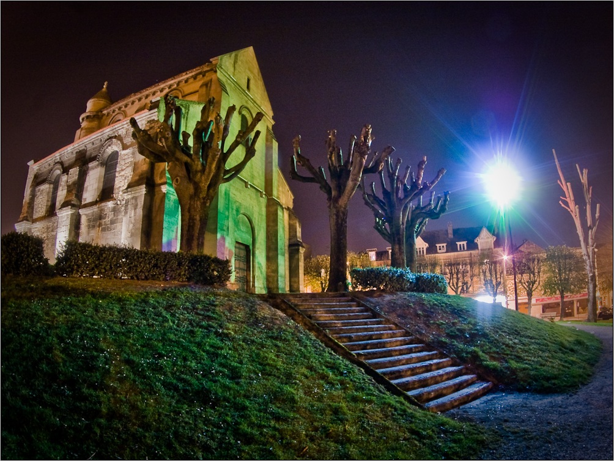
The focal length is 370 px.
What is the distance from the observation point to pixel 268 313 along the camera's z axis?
9188mm

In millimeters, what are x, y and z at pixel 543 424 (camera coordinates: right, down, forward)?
(3923, 3222, 6113)

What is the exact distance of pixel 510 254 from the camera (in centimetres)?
2302

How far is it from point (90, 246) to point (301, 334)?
21.5 feet

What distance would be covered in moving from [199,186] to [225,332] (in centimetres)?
697

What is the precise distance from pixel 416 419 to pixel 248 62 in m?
23.9

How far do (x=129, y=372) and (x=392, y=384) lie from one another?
4.50m

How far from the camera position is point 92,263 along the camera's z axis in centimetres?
1015

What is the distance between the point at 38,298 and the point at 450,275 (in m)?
42.7

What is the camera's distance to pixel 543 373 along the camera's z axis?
909 cm

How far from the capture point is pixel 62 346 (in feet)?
17.6

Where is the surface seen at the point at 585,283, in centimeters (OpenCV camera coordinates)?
(2784, 535, 3681)

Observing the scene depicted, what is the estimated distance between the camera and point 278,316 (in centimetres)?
918

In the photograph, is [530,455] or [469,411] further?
[469,411]

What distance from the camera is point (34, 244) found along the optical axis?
30.8ft

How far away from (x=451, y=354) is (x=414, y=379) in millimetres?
2773

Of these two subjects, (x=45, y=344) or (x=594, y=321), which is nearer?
(x=45, y=344)

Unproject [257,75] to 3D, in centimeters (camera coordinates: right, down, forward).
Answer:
(-340, -1057, 2512)

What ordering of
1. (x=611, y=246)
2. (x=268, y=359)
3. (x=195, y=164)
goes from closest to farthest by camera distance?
(x=268, y=359), (x=195, y=164), (x=611, y=246)

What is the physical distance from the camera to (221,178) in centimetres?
1367

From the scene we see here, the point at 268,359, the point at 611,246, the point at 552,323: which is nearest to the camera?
the point at 268,359

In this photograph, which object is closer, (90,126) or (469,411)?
(469,411)

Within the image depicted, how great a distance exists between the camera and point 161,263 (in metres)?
10.9
